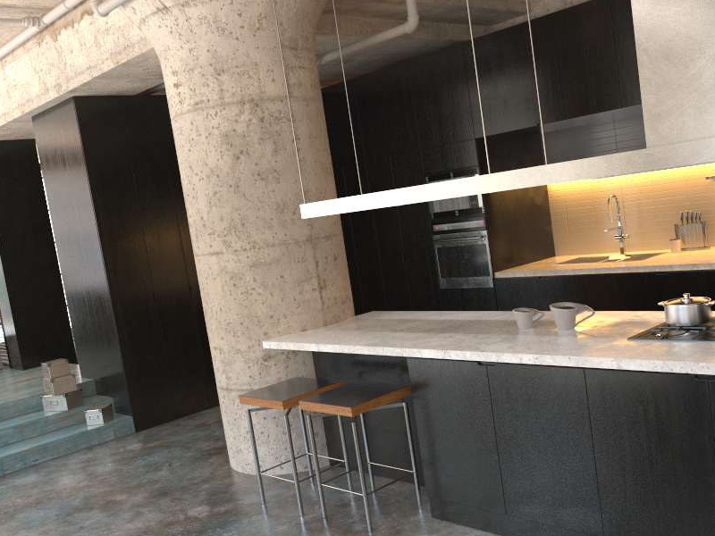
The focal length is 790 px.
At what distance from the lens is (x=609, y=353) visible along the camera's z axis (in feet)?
11.0

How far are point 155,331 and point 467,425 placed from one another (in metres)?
4.20

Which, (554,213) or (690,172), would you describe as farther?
(554,213)

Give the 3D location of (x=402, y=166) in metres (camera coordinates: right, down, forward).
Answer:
(0.45, -1.00, 7.82)

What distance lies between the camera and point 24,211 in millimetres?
9101

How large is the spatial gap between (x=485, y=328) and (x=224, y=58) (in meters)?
2.43

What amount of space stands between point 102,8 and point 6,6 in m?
1.51

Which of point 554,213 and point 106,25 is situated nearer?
point 106,25

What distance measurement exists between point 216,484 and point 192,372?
2.34 meters

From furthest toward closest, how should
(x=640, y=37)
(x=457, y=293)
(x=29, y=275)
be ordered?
(x=29, y=275) > (x=457, y=293) > (x=640, y=37)

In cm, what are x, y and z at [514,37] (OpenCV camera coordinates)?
(131, -192, 662)

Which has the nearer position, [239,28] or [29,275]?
[239,28]

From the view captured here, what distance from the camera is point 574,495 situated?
3.52 metres

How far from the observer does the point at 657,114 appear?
10.7ft

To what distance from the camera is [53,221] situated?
776 centimetres

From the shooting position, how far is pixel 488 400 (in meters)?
3.81

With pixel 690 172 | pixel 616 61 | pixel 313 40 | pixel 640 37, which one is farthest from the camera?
pixel 690 172

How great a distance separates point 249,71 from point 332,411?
2323 millimetres

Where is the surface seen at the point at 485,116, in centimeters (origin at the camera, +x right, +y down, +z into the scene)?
(113, -133, 697)

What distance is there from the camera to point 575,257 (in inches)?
294

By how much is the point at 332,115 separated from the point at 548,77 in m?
2.72

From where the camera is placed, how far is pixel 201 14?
5109 mm

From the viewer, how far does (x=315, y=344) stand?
477cm
